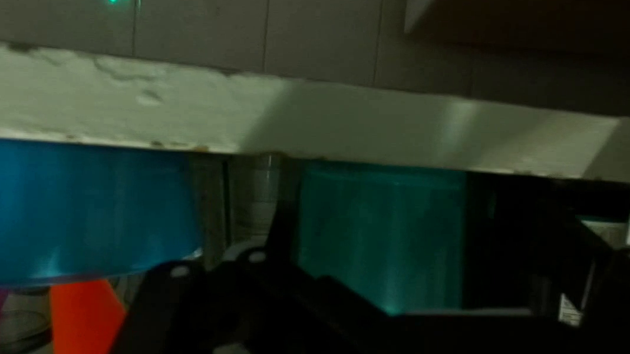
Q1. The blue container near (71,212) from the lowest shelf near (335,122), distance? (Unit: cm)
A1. Roughly 9.6 centimeters

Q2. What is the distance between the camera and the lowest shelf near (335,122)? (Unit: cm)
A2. Roughly 11.4 centimeters

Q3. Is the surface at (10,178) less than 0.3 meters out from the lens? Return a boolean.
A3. True

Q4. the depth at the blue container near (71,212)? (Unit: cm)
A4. Roughly 14.7 centimeters

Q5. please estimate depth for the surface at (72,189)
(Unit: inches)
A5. Roughly 5.9 inches

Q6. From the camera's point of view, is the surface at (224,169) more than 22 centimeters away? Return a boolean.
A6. True

